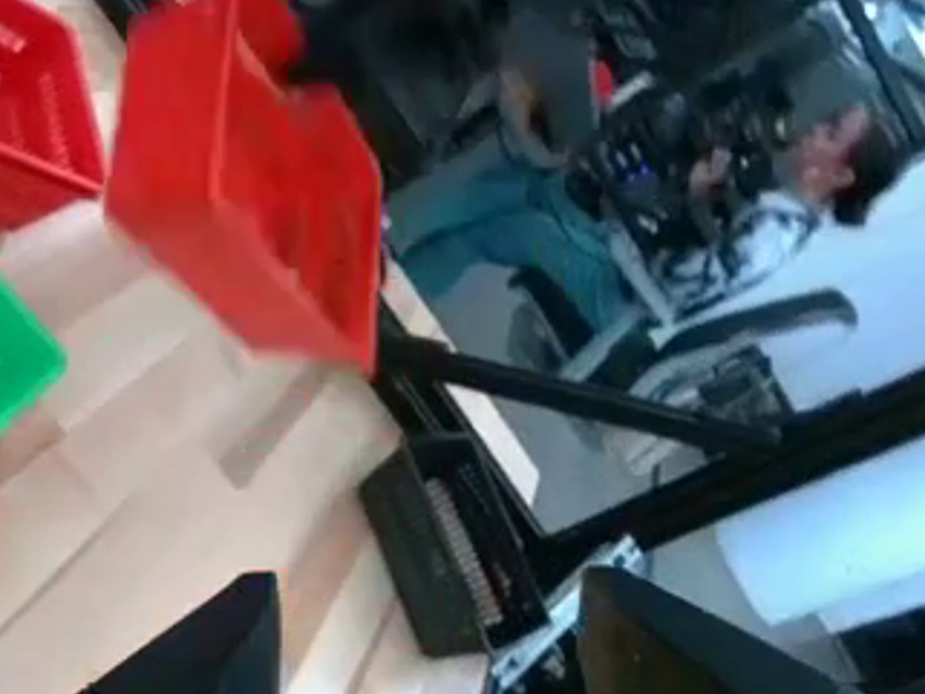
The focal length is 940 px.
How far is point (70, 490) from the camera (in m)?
0.446
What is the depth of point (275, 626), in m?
0.096
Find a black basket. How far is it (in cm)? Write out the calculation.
Pixel: (413, 511)
Opposite edges: (407, 441), (491, 649)
Size in pixels = √((491 - 407)² + (649 - 441)²) = 224 px
Physical size ≈ 16.0 cm
Distance = focal length × physical size / size in pixels = 940 × 16.0 / 224 = 67.1 cm
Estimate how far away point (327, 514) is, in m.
0.612
